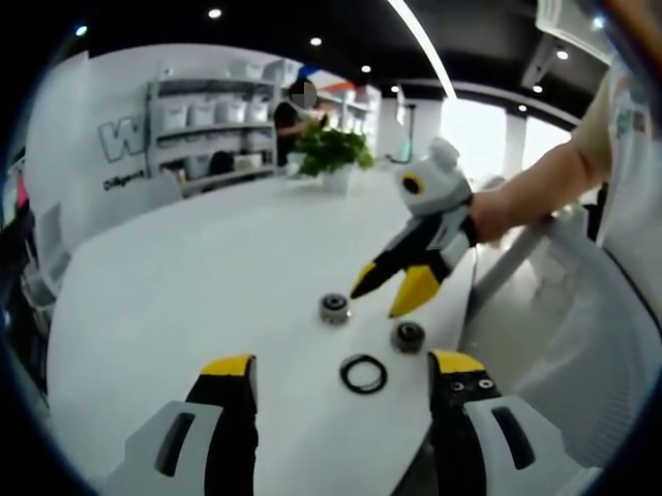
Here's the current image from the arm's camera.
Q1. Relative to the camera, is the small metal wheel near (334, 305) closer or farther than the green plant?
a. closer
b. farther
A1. a

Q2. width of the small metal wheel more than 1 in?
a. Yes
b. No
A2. a

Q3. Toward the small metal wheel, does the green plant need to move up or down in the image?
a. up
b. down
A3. b

